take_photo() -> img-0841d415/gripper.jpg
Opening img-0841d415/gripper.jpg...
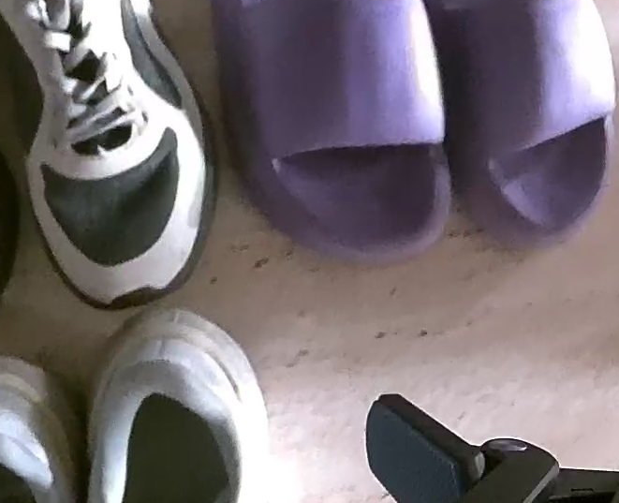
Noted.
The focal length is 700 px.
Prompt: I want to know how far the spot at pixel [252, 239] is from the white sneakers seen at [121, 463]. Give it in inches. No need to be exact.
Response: Around 6 inches

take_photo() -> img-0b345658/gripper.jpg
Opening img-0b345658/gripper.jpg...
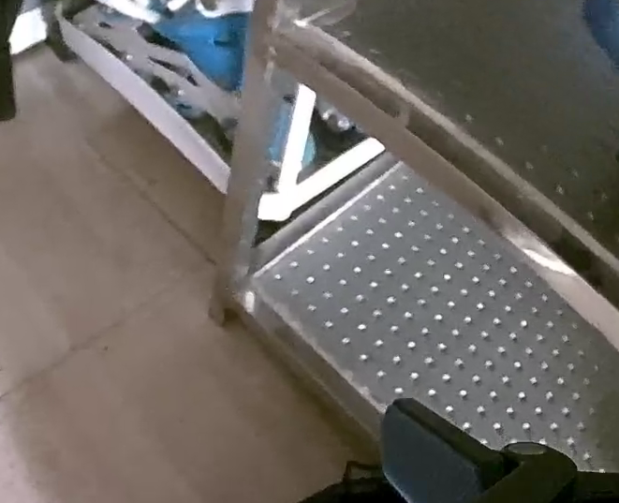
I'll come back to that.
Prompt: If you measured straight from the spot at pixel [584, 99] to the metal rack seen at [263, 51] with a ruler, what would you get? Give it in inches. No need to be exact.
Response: Around 8 inches

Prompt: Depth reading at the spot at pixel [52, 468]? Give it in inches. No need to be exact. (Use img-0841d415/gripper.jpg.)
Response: Around 11 inches

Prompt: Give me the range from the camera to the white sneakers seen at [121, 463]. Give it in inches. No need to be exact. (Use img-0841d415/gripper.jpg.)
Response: Around 11 inches

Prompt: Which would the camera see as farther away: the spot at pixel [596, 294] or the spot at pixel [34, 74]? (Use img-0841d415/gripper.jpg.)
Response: The spot at pixel [596, 294]

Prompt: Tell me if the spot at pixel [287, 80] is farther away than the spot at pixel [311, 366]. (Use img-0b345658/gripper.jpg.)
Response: Nope

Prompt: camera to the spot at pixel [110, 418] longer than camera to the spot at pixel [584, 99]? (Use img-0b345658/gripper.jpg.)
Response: Yep

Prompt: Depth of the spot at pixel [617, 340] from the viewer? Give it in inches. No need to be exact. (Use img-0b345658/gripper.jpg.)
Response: Around 12 inches

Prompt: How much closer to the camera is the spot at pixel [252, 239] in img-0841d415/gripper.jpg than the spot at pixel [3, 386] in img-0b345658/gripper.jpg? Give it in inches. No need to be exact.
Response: 7 inches

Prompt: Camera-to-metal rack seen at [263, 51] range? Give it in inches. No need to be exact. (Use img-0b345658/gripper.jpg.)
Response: Around 15 inches

